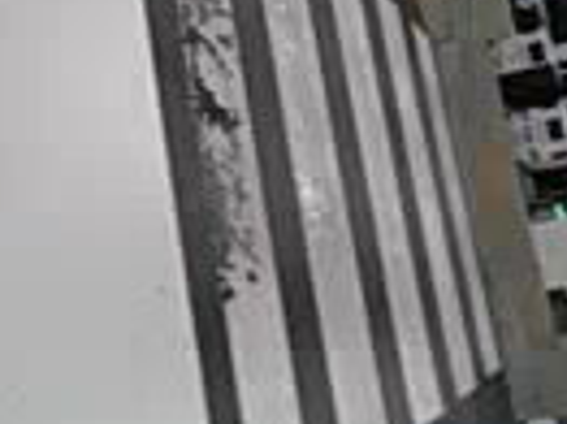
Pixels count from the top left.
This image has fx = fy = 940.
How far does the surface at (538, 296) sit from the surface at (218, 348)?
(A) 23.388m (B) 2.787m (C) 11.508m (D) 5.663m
(D)

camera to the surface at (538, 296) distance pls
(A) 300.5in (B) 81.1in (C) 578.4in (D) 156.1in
(A)

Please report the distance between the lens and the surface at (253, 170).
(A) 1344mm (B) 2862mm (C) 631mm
(B)

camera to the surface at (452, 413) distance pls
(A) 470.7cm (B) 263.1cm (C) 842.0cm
(A)

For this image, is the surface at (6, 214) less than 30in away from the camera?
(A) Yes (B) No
(A)

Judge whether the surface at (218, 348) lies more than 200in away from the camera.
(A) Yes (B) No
(B)

